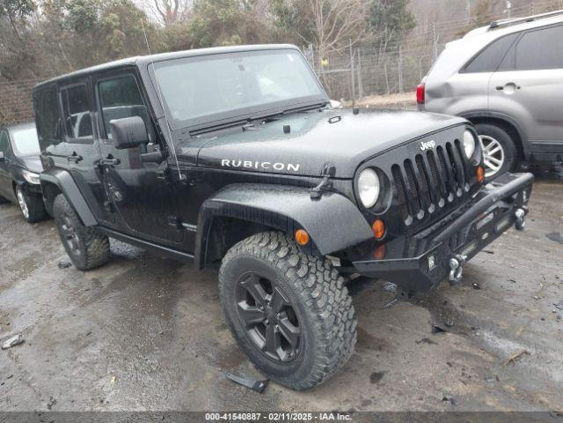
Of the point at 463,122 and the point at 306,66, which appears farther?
the point at 306,66

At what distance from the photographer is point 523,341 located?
2.85 m

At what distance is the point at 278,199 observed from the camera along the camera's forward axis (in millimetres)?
2377

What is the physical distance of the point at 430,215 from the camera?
8.60 feet

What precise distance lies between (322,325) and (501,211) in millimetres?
1408

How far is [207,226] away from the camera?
2.80 m

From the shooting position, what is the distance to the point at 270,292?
2.67 m

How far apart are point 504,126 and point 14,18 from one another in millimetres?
15339

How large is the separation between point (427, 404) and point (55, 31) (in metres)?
17.1

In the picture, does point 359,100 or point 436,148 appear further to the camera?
point 359,100

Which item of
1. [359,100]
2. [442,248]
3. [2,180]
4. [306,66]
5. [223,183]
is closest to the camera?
[442,248]

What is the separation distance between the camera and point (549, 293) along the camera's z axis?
3338 mm

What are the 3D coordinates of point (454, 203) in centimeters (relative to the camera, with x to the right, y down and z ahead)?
(107, -5, 279)

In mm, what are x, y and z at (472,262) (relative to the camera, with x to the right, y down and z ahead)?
(1658, 438, 3926)

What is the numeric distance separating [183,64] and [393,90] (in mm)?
12338

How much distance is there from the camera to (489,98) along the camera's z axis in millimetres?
5398

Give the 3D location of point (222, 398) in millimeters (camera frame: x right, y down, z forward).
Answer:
(-352, 1110, 2689)

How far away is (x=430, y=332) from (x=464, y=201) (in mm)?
910

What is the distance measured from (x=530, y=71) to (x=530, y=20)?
70cm

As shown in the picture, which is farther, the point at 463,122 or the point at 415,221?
the point at 463,122

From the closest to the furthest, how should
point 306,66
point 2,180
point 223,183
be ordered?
point 223,183 < point 306,66 < point 2,180

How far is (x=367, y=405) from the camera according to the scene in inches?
98.0

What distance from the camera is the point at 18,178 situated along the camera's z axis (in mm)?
6824
